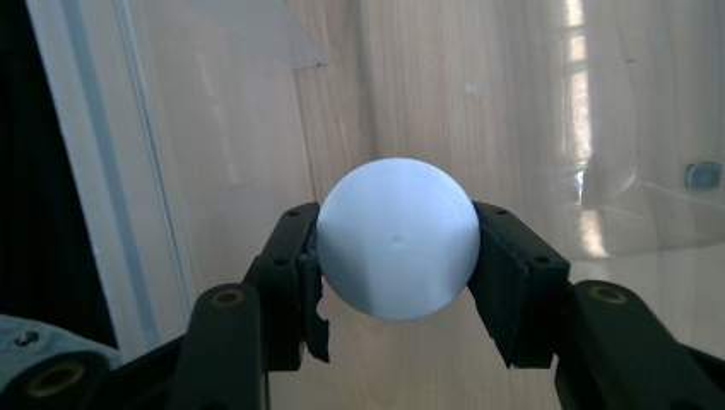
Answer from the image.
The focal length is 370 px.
Q: Which has the lower depth value, the white ball at column 397, row 248 or pixel column 462, row 108?
A: The white ball at column 397, row 248 is closest.
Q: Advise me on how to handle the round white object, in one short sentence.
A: Grip it evenly from both sides so it doesn't slip out.
Q: Estimate the distance from the camera to pixel column 688, row 29. In cm, please.
A: I'd estimate 13.0 centimetres.
Q: Which of pixel column 368, row 48 or pixel column 389, row 279 is the shorter distance from the camera?
A: Looks like pixel column 389, row 279.
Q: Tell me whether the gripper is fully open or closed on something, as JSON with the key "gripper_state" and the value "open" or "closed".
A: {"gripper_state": "closed"}
Q: please estimate depth for pixel column 488, row 315
In cm, please.
A: It's roughly 8.6 centimetres from the lens.
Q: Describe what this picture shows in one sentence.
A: A black two-fingered gripper holds a round white object above a light wood-grain surface, with clear plastic to either side.
